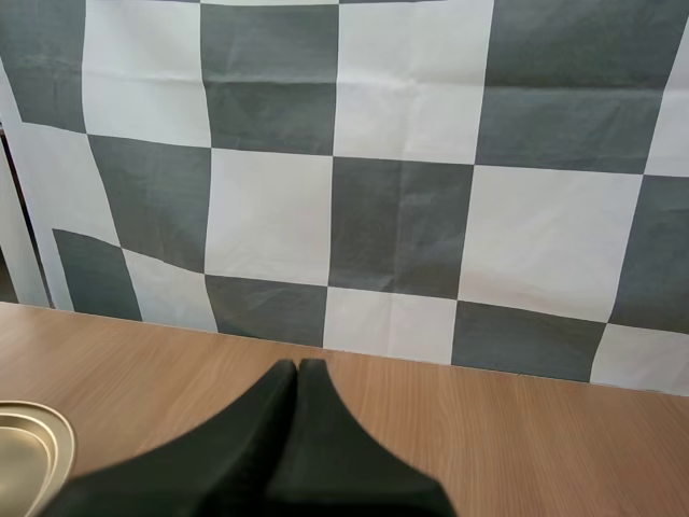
1. How far back from the lens is the point at x=463, y=388 (cm)?
~47.3 centimeters
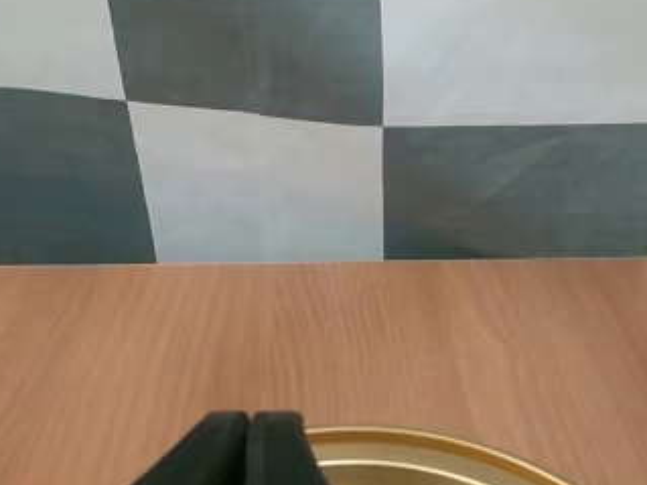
2. How far back from the lens is the point at x=508, y=191 (cm)?
~46.6 centimeters
